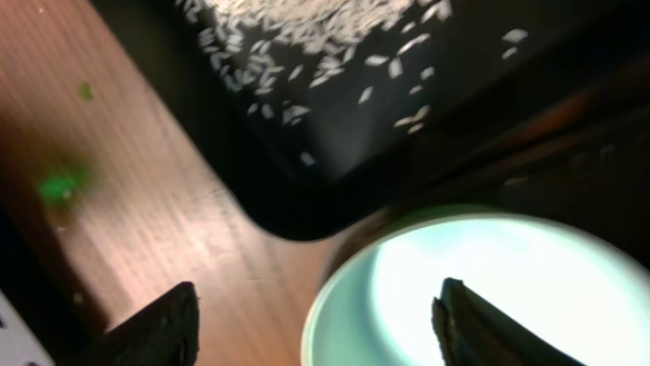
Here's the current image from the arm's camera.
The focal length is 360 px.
How far is pixel [173, 66] from me, looking through this camera? Reply in plain English. -> Close to 14.4 centimeters.
Is pixel [522, 329] farther from the camera than pixel [616, 116]? Answer yes or no. -> No.
I need the actual distance from pixel [522, 329] to pixel [187, 119], not the on-screen one. Reply in plain English. -> approx 12.0 centimeters
